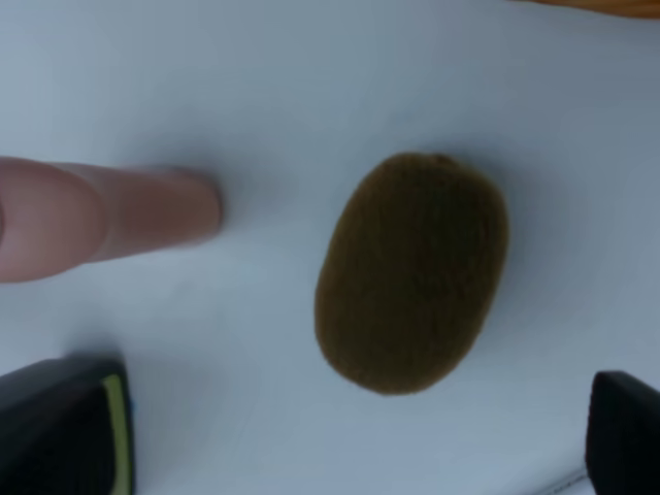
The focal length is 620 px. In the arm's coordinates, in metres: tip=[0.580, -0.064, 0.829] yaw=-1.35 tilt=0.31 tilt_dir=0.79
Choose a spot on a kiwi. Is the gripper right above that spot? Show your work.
Kiwi: at (413, 273)
Spot straight below the gripper: (384, 326)
Error right in the picture ~ 0.008 m
Error up in the picture ~ 0.016 m
Picture right, in the arm's axes = (cos(yaw), sin(yaw)) = (cos(-1.35), sin(-1.35)) = (0.219, -0.976)
Picture up, in the arm's axes = (-sin(yaw), cos(yaw)) = (0.976, 0.219)
Move = error right * picture right + error up * picture up = 0.008 * (0.219, -0.976) + 0.016 * (0.976, 0.219) = (0.017, -0.004) m
Goal = tip + move = (0.580, -0.064) + (0.017, -0.004) = (0.597, -0.068) m
Length of the move = sqrt(0.017**2 + (-0.004)**2) = 0.017 m
Lined up (within 0.02 m)? 0.017 < 0.02, so yes
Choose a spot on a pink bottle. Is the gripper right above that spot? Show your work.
Pink bottle: at (93, 217)
Spot straight below the gripper: (384, 326)
Error right in the picture ~ -0.067 m
Error up in the picture ~ 0.036 m
Picture right, in the arm's axes = (cos(yaw), sin(yaw)) = (cos(-1.35), sin(-1.35)) = (0.219, -0.976)
Picture up, in the arm's axes = (-sin(yaw), cos(yaw)) = (0.976, 0.219)
Move = error right * picture right + error up * picture up = -0.067 * (0.219, -0.976) + 0.036 * (0.976, 0.219) = (0.020, 0.073) m
Goal = tip + move = (0.580, -0.064) + (0.020, 0.073) = (0.600, 0.009) m
Length of the move = sqrt(0.020**2 + 0.073**2) = 0.076 m
Lined up (within 0.02 m)? 0.076 >= 0.02, so no
